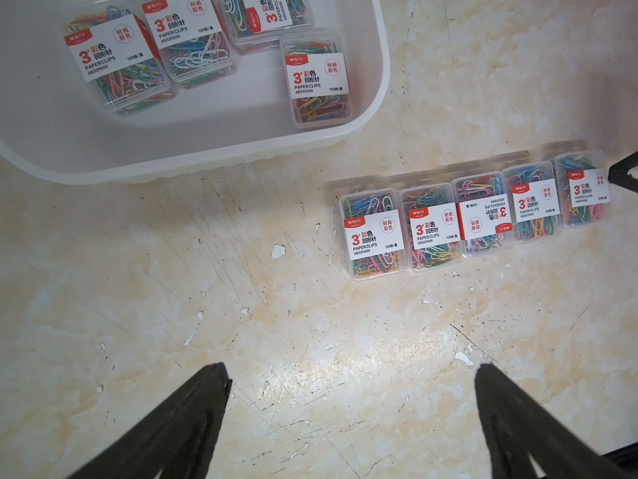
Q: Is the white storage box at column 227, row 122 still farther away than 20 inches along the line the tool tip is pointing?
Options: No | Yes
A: No
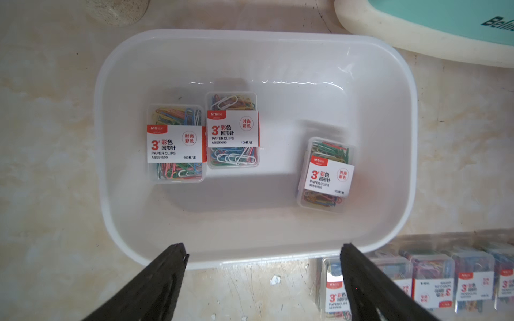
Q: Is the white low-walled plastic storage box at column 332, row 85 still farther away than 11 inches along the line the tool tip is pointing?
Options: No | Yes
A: No
